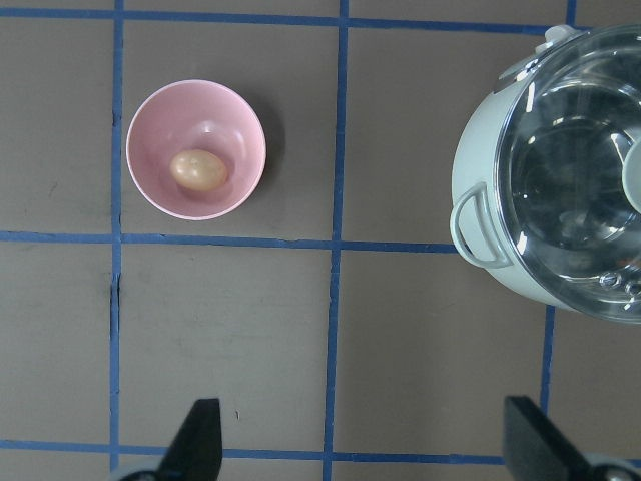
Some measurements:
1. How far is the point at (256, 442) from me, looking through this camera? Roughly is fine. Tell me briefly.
Somewhere near 52 centimetres.
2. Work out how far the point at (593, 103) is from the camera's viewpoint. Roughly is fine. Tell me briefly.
44 centimetres from the camera.
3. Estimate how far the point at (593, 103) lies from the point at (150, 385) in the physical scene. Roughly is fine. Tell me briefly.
Best guess: 54 centimetres.
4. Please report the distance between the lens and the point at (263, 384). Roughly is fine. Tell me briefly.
Around 52 centimetres.
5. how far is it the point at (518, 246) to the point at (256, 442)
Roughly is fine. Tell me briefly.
Somewhere around 35 centimetres.
